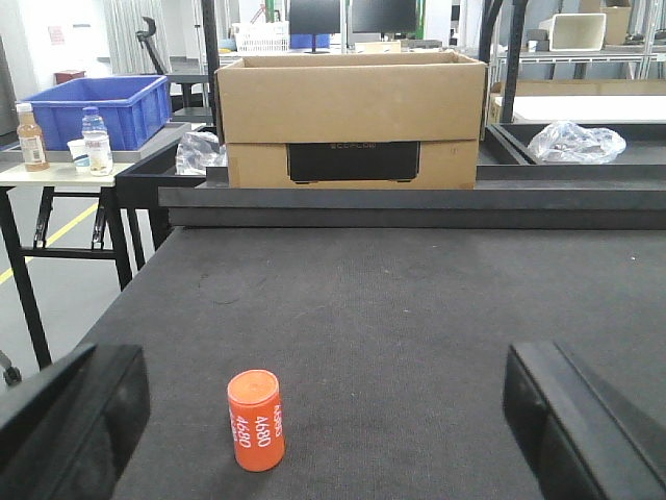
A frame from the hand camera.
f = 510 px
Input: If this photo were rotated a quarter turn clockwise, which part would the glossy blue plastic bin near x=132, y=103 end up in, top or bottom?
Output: top
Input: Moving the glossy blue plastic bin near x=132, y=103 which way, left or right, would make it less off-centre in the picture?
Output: right
